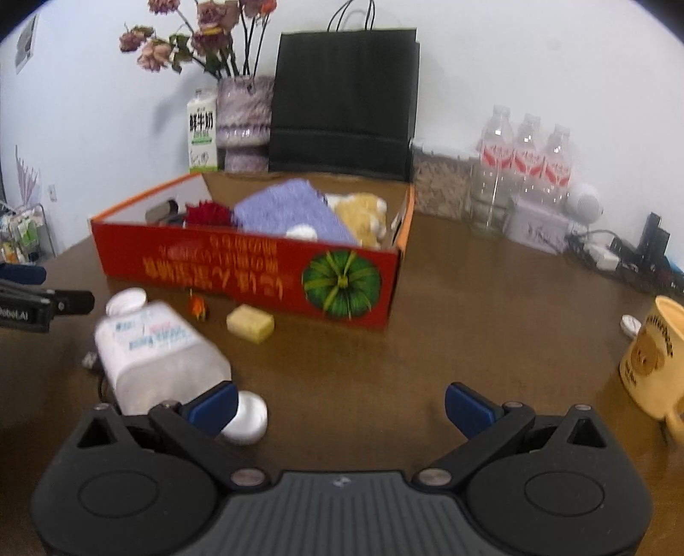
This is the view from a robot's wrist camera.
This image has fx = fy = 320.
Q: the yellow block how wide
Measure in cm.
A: Roughly 2.5cm.
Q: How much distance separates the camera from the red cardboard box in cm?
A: 23.3cm or so.
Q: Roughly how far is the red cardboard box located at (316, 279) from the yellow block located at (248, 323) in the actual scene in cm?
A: I'd say 6.1cm.
